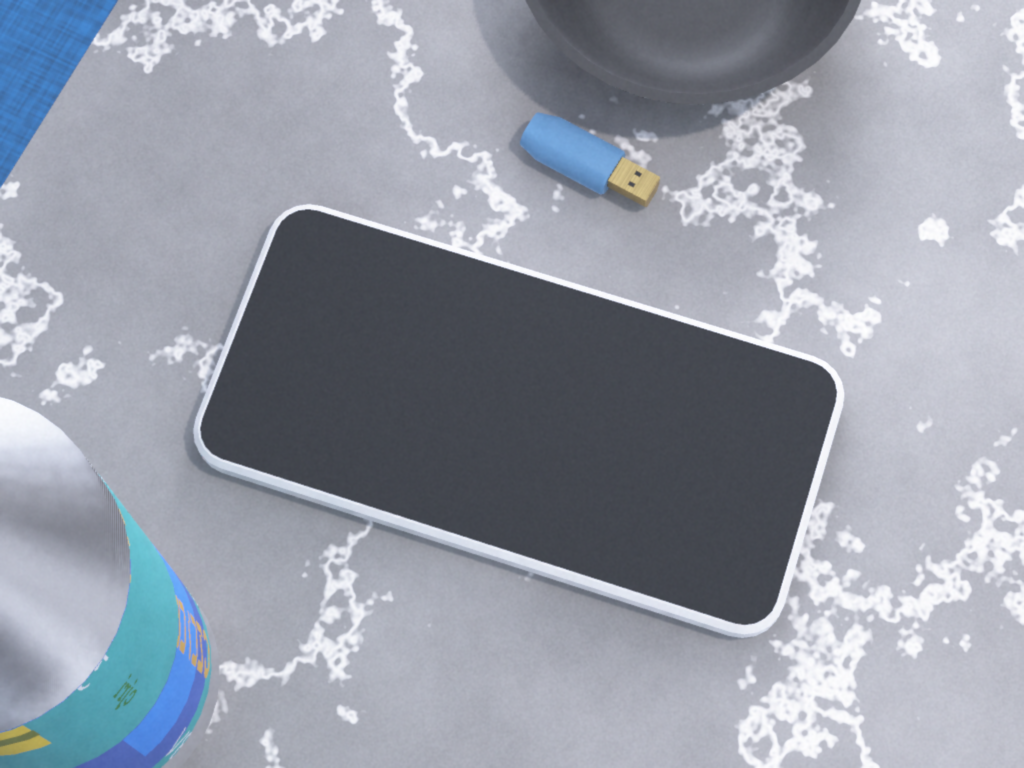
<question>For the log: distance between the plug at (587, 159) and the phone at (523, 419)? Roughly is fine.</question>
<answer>roughly 0.07 m</answer>
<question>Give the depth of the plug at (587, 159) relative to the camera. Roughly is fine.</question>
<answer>roughly 0.55 m</answer>
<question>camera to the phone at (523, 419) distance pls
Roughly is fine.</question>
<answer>roughly 0.53 m</answer>
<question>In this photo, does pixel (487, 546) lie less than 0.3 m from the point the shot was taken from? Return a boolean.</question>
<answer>false</answer>
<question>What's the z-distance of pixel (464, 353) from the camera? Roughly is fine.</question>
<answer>roughly 0.54 m</answer>
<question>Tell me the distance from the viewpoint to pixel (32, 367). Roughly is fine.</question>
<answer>roughly 0.55 m</answer>
